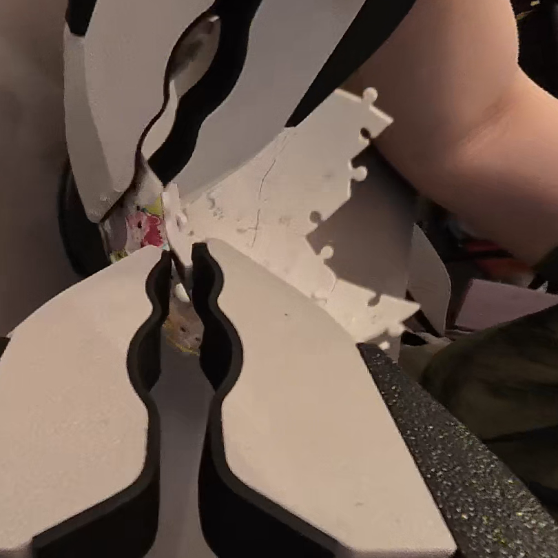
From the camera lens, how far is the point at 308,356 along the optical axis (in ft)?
0.310

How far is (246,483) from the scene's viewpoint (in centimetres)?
7.1

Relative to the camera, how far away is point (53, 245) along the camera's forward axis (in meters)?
0.203

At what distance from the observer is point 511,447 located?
458mm

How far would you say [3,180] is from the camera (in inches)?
7.41

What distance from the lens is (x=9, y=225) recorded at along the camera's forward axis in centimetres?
18.8

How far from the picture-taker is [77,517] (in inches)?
2.47

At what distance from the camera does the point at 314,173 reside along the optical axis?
0.239 metres
